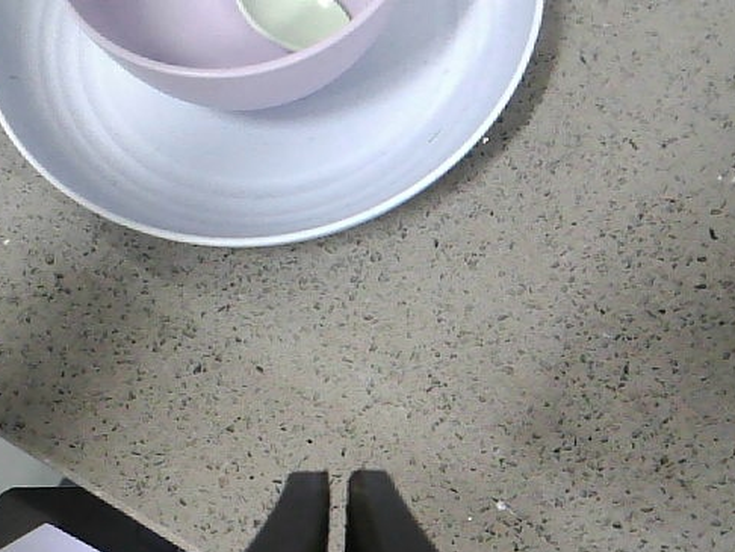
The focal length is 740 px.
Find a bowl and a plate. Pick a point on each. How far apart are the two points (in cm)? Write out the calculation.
Bowl: at (195, 49), depth ≈ 30.7 cm
Plate: at (168, 167), depth ≈ 29.2 cm
Difference across the image ≈ 5.2 cm
Depth difference = 30.7 - 29.2 = 1.5 cm
Straight-line distance = √(difference across the image² + depth difference²) = √(5.2² + 1.5²) = 5.4 cm
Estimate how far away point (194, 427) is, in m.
0.27
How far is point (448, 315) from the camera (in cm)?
27.5
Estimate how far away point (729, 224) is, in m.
0.28
